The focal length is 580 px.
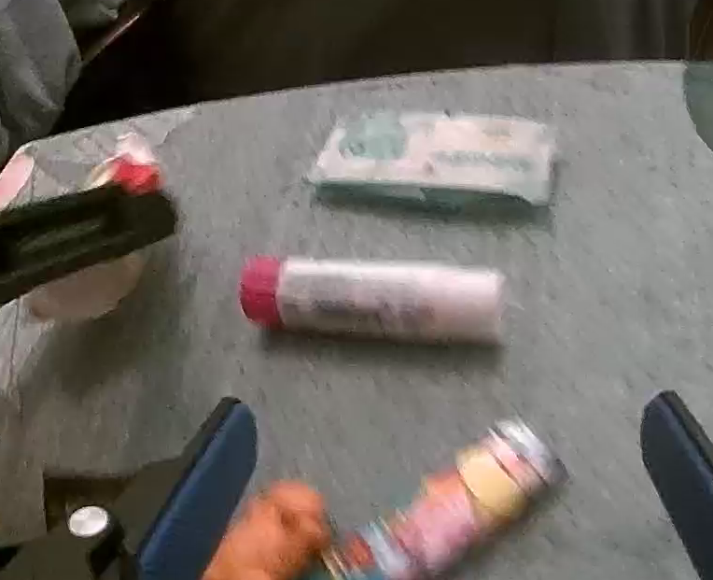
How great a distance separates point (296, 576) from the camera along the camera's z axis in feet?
0.46

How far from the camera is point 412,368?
0.18 m

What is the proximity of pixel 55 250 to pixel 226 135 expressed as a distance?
0.556 feet

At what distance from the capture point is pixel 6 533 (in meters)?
0.19

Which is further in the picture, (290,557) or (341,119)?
(341,119)

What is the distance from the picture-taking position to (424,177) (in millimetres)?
209

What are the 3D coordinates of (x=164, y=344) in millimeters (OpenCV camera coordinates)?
(-76, 22, 217)

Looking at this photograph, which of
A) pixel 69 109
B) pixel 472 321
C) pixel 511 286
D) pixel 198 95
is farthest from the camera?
pixel 198 95

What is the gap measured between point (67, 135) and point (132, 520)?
350 mm

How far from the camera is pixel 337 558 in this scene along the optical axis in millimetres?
142

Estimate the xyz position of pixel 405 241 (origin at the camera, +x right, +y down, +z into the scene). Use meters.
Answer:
(0.018, -0.018, 0.209)

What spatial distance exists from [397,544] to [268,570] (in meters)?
0.03

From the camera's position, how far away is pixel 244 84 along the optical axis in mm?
723

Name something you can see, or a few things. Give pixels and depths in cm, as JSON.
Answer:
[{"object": "pink cap", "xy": [260, 290], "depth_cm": 18.9}, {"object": "colourful wrapper", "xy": [440, 529], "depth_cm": 13.8}, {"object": "small orange scrap", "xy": [268, 546], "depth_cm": 13.5}]

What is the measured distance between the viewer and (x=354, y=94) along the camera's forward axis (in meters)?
0.27

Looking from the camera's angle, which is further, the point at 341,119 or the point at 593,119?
the point at 341,119

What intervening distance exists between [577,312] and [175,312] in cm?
15.2

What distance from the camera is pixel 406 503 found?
0.508 ft
